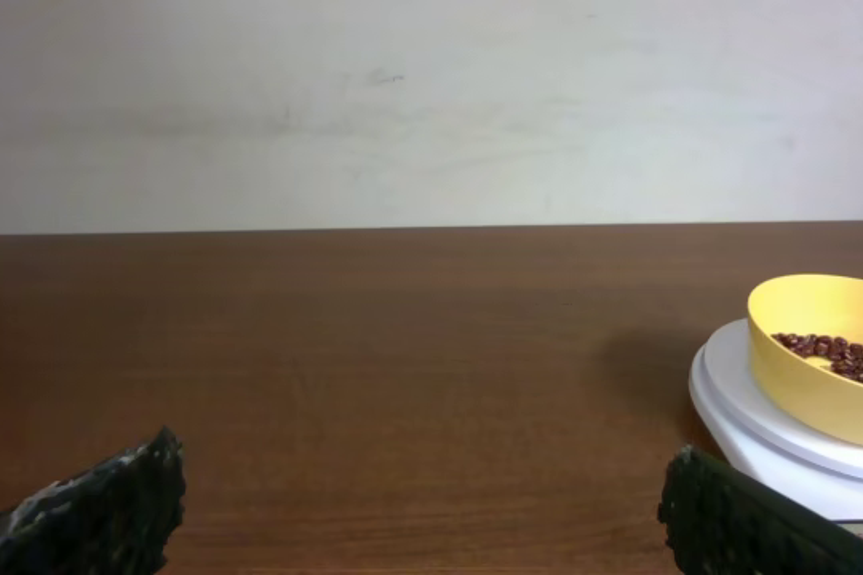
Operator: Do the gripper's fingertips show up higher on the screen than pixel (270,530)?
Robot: Yes.
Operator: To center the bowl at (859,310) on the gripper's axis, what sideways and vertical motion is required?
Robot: It's 10.6 in right and 3.2 in down in the gripper's frame.
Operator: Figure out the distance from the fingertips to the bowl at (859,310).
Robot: 13.9 in from the fingertips.
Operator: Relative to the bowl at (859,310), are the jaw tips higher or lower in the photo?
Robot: The jaw tips are lower in the photo.
